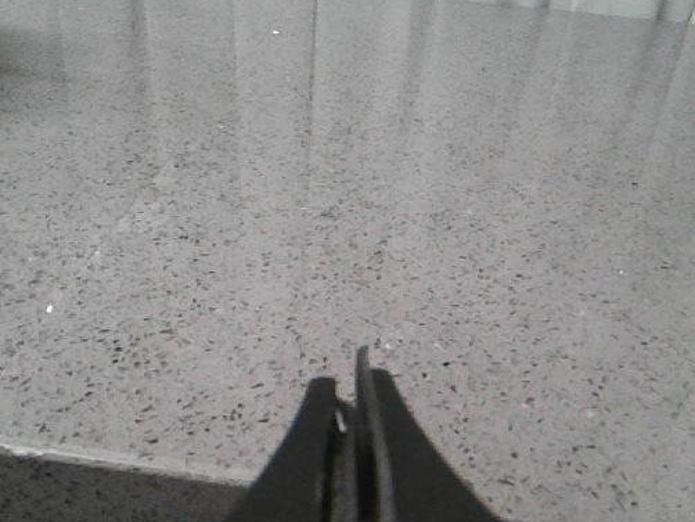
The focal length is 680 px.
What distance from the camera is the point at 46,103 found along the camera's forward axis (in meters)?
0.380

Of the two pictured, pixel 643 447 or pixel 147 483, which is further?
pixel 643 447

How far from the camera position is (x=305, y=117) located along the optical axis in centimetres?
39.9

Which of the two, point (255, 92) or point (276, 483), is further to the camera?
point (255, 92)

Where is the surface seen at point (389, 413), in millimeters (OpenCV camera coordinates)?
(6, 22, 98)

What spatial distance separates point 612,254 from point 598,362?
78mm

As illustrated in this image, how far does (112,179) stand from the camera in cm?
31.4

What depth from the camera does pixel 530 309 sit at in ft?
0.849

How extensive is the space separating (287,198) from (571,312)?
0.134 m

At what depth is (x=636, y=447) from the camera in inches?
8.08

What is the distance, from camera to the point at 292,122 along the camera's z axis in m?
0.391

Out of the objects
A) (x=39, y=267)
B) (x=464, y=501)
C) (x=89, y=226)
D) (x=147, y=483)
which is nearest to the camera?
(x=464, y=501)

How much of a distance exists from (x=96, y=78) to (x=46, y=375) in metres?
0.268

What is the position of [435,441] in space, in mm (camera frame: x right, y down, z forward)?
(25, 52, 200)

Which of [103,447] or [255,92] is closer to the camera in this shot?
[103,447]

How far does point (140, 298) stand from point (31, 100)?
203mm

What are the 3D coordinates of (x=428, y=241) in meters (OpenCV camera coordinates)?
(0.035, -0.008, 0.293)

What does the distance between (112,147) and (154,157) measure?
23mm

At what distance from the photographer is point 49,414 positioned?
19.6 cm

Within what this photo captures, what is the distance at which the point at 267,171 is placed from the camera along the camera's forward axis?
335 millimetres

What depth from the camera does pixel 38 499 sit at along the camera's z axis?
0.626 feet

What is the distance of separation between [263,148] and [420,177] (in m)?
0.084

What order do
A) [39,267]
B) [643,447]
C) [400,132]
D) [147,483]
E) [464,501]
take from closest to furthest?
1. [464,501]
2. [147,483]
3. [643,447]
4. [39,267]
5. [400,132]
